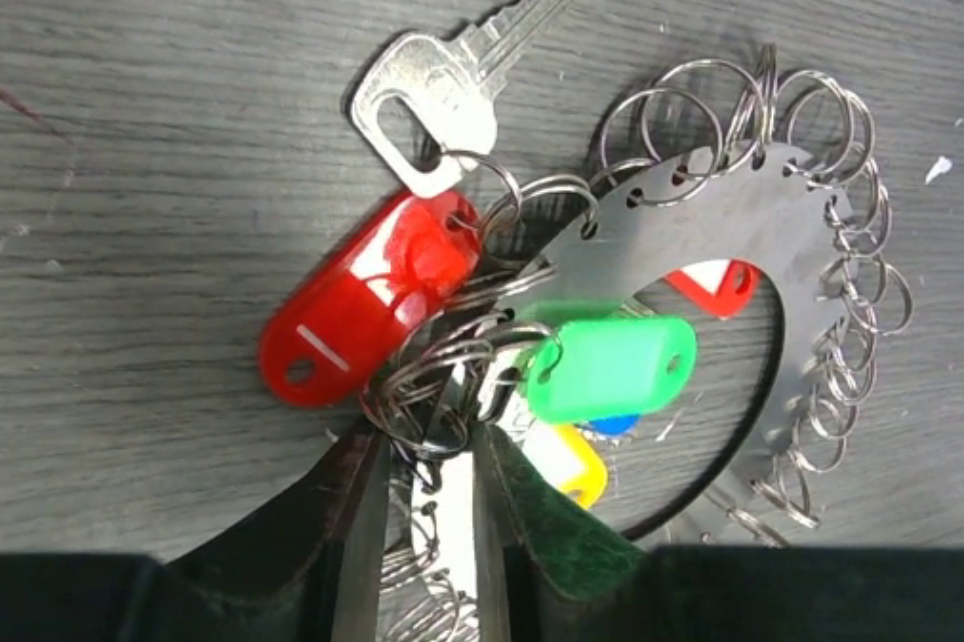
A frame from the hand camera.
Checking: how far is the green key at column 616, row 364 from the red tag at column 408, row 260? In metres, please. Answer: 0.051 m
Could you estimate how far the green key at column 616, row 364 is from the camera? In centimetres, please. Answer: 15.4 cm
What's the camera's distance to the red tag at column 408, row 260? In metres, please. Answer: 0.133 m
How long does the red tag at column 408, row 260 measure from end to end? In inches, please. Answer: 1.9 in
